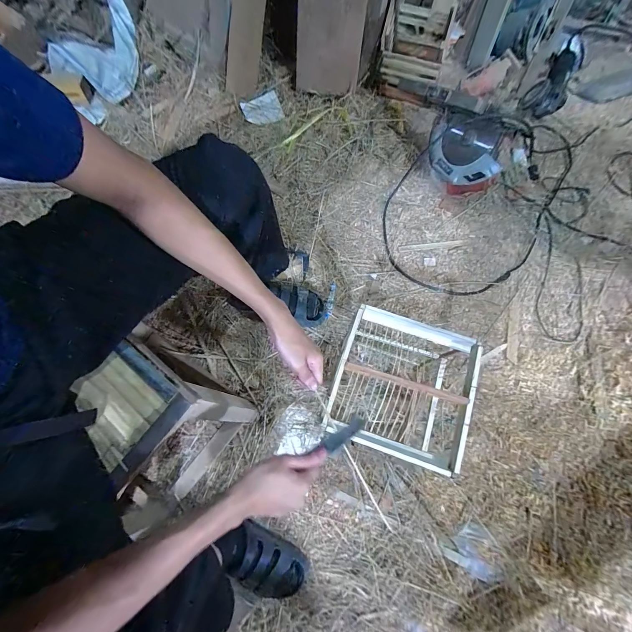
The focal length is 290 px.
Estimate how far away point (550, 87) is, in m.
0.953
